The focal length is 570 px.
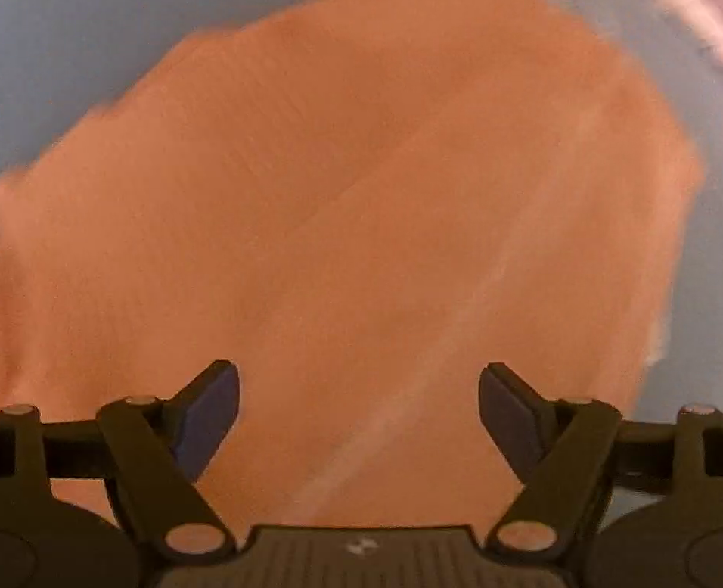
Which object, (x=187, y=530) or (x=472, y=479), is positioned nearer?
(x=187, y=530)

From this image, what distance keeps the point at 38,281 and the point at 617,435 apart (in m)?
0.167

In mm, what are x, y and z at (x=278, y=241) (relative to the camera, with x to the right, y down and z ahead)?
(-31, -20, 210)

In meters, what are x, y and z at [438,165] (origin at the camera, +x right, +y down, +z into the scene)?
(0.037, -0.061, 0.264)

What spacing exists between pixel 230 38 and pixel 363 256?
0.120 meters

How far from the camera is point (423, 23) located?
0.996 ft

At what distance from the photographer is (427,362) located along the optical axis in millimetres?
220

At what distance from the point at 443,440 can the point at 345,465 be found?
4.2cm

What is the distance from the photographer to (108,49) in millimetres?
210

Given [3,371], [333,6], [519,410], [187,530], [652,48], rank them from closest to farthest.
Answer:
[187,530]
[519,410]
[3,371]
[333,6]
[652,48]

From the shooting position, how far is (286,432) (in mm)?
186

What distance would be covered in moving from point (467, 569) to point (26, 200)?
0.592ft

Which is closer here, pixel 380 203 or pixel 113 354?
pixel 113 354

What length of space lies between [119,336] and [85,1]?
0.160 meters

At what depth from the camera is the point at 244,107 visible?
0.739ft

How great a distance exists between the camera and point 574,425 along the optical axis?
9.2cm

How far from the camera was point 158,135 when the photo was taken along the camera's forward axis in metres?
0.201

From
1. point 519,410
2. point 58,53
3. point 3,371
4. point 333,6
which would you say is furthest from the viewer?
point 333,6

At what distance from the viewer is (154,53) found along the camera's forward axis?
0.221m

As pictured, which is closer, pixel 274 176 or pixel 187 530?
pixel 187 530

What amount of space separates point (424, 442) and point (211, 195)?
4.78 inches

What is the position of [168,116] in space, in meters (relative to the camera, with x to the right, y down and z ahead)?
(-0.076, -0.068, 0.206)

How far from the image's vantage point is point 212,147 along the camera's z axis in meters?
0.210
